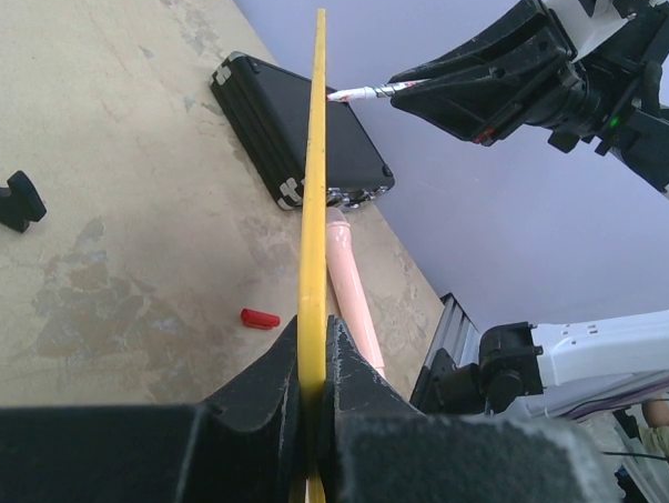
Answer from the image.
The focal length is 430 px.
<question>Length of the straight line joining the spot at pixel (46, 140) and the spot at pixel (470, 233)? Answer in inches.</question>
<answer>25.8 in</answer>
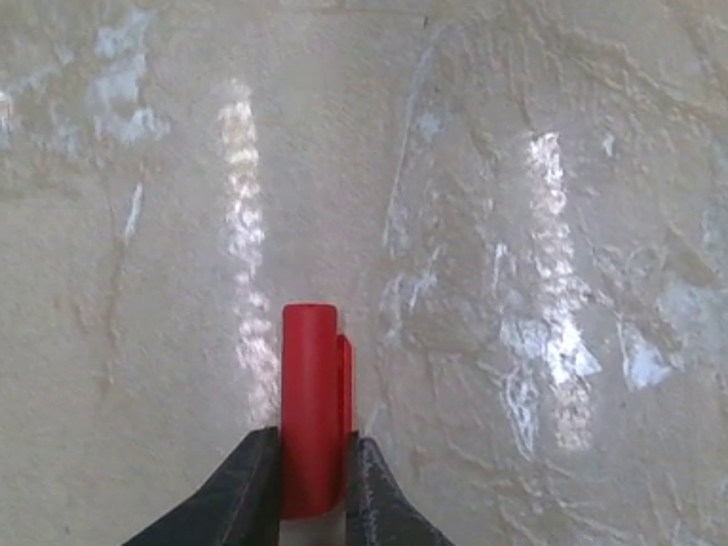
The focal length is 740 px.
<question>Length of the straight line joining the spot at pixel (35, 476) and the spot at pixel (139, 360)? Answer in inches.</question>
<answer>1.3 in</answer>
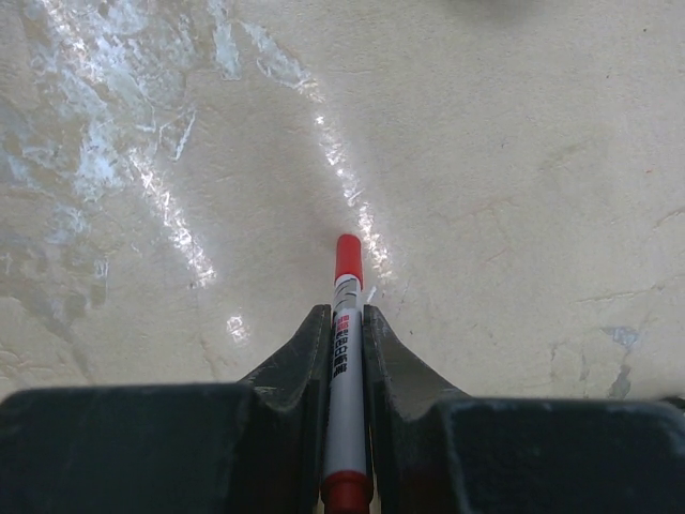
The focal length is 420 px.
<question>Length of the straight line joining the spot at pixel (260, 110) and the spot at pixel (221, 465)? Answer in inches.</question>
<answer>6.8 in</answer>
